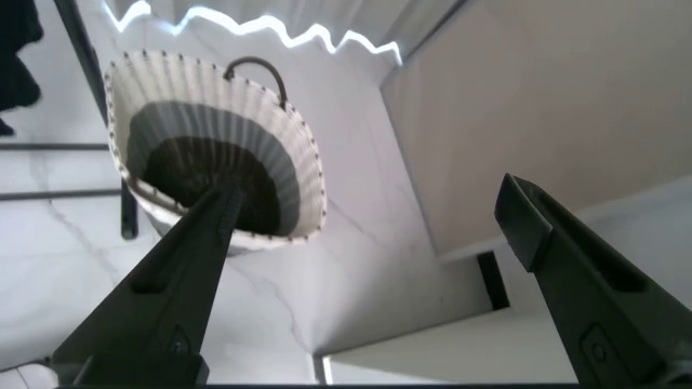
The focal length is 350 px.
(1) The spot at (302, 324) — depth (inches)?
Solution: 43.3 in
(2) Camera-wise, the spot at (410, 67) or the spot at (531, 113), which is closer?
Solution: the spot at (531, 113)
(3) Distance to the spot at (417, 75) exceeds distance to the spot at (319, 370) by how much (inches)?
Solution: 13.5 in
